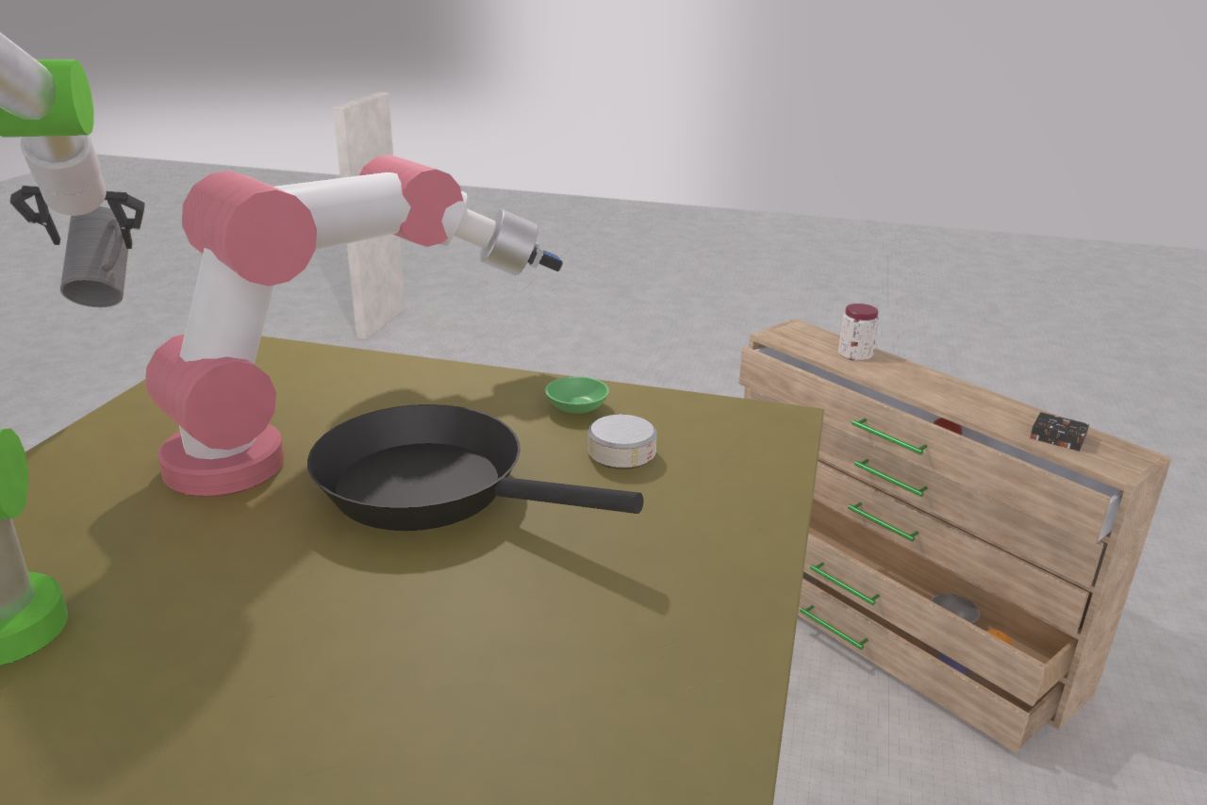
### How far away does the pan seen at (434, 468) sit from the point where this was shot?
Approximately 115 cm.

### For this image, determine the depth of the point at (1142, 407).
Approximately 332 cm.

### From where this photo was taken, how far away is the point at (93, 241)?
Approximately 125 cm.

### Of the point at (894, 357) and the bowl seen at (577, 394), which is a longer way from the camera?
The point at (894, 357).

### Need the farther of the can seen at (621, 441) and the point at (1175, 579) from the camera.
The point at (1175, 579).

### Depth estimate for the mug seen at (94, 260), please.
Approximately 124 cm.

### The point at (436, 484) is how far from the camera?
Approximately 112 cm.

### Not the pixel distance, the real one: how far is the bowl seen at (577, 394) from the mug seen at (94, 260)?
Approximately 65 cm.

